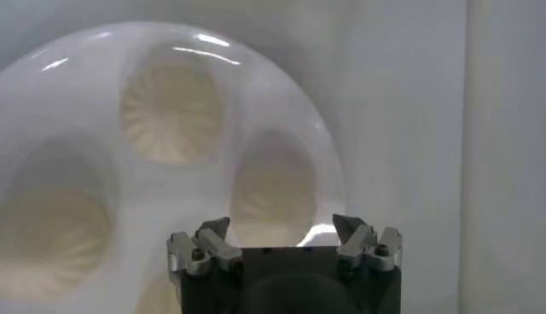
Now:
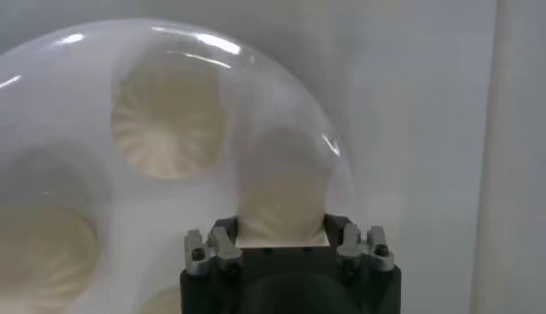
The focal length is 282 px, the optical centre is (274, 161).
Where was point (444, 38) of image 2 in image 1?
[416, 36]
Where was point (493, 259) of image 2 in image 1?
[475, 238]
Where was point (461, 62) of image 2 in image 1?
[434, 57]
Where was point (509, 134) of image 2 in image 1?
[481, 121]
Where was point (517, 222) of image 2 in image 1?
[495, 202]
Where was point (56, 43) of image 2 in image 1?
[73, 46]
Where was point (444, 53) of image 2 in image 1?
[417, 49]
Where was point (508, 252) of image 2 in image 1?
[489, 231]
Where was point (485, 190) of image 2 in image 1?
[462, 173]
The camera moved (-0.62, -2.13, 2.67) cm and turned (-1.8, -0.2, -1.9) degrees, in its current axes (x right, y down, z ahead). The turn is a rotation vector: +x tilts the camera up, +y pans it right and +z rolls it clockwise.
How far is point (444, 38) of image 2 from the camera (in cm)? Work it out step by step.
In image 1: (416, 36)
Lens distortion: small
Without the rotation = (416, 36) rotated by (1.8, 0.2, 1.9) degrees = (424, 30)
Parallax in x = 424 − 444 = -20 px
Pixels from centre = 424 − 274 = 150 px
Depth = (focal length × move right − pixels from centre × move ahead) ÷ parallax = (282 × (-0.62) − 150 × 2.67) ÷ (-20) = (-174.84 − 400.5) ÷ (-20) = -575.34 ÷ (-20) = 28.8 cm
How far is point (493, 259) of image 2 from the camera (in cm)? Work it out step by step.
In image 1: (475, 238)
Lens distortion: small
Without the rotation = (475, 238) rotated by (1.8, 0.2, 1.9) degrees = (472, 235)
Parallax in y = 235 − 259 = -24 px
Pixels from centre = 235 − 161 = 74 px
Depth = (focal length × move down − pixels from centre × move ahead) ÷ parallax = (282 × (-2.13) − 74 × 2.67) ÷ (-24) = (-600.66 − 197.58) ÷ (-24) = -798.24 ÷ (-24) = 33.3 cm
